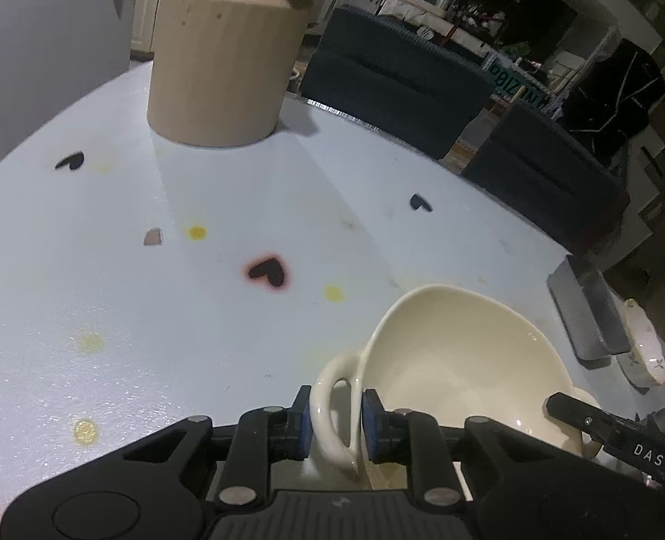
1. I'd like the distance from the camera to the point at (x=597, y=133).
53.9 inches
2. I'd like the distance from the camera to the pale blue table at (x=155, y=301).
8.1 inches
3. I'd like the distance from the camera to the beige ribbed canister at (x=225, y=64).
9.8 inches
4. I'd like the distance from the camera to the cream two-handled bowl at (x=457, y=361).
8.6 inches
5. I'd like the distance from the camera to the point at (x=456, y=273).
12.9 inches
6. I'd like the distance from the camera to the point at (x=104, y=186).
9.7 inches
